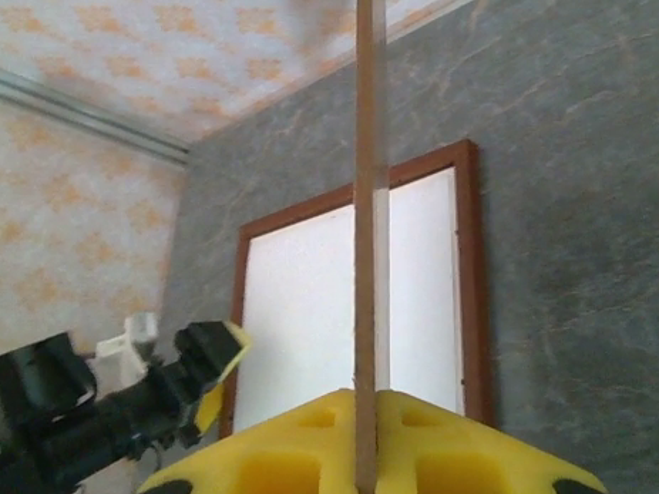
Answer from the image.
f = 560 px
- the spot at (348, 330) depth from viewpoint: 534 mm
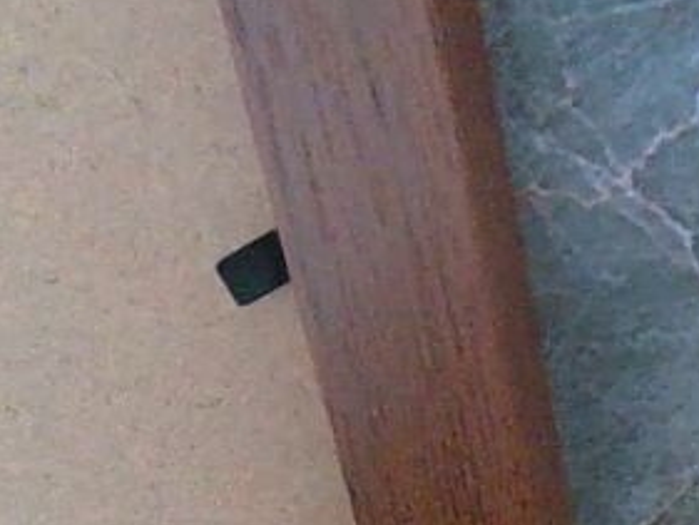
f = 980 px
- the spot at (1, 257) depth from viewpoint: 101 mm
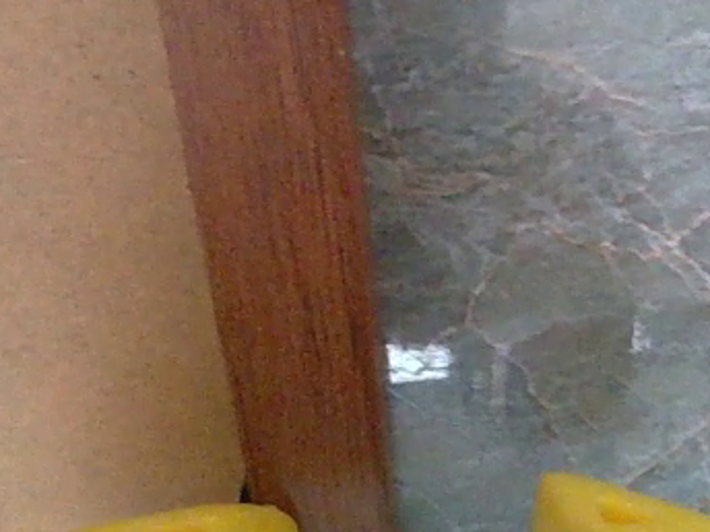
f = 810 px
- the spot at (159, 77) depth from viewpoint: 81 mm
